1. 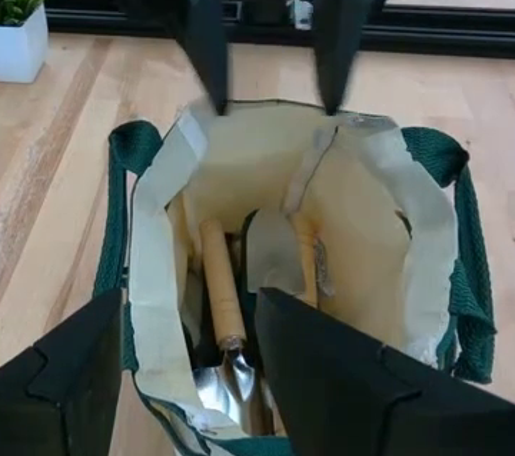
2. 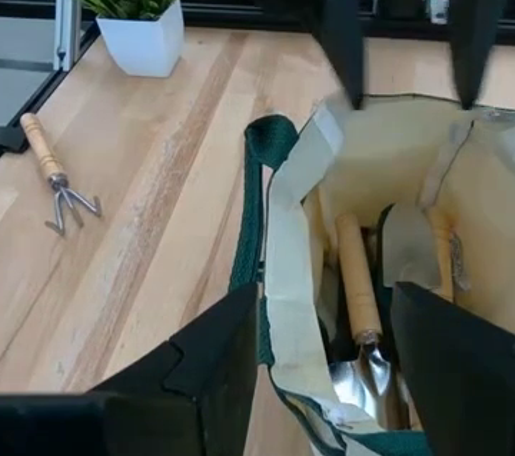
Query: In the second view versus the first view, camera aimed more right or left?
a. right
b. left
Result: b
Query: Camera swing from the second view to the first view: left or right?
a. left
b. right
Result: b
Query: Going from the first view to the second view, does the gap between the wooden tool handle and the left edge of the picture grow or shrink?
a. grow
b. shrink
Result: a
